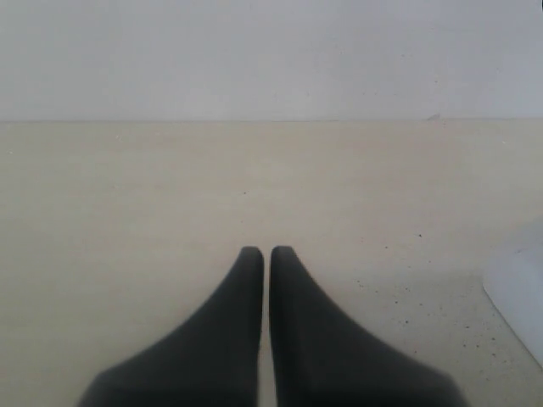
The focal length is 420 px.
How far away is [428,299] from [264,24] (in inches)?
17.25

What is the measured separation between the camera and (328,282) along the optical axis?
15.12 inches

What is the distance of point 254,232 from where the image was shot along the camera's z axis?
443mm

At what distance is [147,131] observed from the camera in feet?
2.135

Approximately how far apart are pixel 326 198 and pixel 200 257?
0.569 ft

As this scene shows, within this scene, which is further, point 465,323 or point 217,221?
point 217,221

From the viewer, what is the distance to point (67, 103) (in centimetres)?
66.1

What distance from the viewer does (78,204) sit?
481 millimetres

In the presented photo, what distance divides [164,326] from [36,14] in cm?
49.2

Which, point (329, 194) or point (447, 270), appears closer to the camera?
point (447, 270)

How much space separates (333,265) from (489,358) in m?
0.145

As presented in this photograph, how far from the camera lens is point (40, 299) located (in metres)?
0.361

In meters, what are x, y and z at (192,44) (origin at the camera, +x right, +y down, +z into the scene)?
(-0.115, -0.207, 0.620)

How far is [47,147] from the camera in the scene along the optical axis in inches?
23.51

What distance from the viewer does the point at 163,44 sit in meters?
0.618

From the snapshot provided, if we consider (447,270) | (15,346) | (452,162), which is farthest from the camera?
(452,162)

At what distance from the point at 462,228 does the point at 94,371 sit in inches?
14.99

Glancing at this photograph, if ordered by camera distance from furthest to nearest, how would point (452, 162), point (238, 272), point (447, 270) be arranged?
point (452, 162)
point (447, 270)
point (238, 272)

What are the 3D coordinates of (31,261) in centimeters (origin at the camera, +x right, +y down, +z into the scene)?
(-22.6, 7.3, 40.0)

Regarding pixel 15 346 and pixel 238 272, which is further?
pixel 15 346

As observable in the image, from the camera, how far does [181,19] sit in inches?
23.63

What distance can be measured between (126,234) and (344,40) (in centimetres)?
42.3

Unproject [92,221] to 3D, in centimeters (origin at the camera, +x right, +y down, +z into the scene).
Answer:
(-19.1, 4.0, 45.4)
